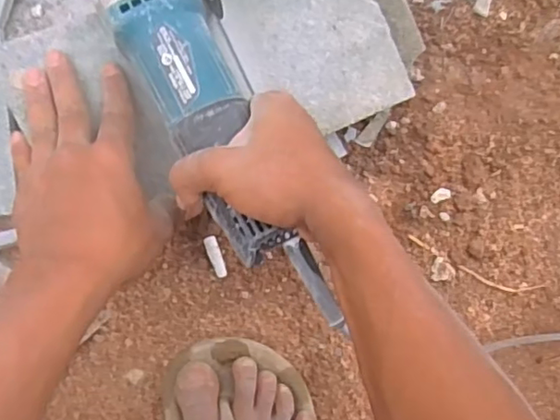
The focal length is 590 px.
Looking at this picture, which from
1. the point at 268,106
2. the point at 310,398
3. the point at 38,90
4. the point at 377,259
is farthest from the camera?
the point at 310,398

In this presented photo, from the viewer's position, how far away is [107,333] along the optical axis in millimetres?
528

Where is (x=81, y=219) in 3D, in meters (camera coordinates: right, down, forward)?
(-0.120, 0.007, 0.377)

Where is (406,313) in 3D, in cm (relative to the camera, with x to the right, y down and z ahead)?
(6.9, 5.6, 30.7)

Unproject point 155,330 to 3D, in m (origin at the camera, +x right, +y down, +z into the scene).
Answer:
(-0.106, 0.106, 0.519)

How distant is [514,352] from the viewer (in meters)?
0.538

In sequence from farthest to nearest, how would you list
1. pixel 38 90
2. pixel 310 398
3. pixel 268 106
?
1. pixel 310 398
2. pixel 38 90
3. pixel 268 106

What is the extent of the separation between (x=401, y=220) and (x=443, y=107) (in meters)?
0.114

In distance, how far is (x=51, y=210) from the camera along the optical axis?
1.259 ft

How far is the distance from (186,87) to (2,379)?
20.1 centimetres

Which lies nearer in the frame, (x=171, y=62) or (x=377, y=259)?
(x=377, y=259)

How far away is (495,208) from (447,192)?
52mm

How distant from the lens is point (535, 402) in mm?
535

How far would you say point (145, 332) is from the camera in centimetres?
52.0

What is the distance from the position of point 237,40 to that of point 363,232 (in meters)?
0.225

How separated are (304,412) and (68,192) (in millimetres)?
254

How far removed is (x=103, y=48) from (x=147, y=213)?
0.462ft

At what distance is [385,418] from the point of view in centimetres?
30.3

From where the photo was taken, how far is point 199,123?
15.16 inches

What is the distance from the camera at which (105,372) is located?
0.533 metres

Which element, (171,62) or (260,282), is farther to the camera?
(260,282)

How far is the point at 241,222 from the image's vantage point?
384 mm

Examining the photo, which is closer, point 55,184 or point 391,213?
point 55,184
